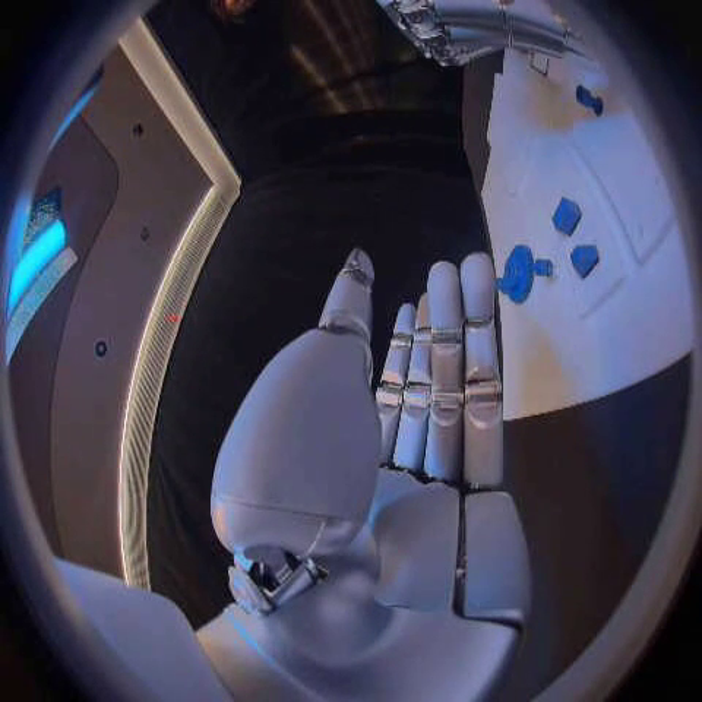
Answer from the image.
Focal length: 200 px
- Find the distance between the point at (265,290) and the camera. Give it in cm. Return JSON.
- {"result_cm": 88.6}
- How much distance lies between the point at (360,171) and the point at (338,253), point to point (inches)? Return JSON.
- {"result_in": 17.8}
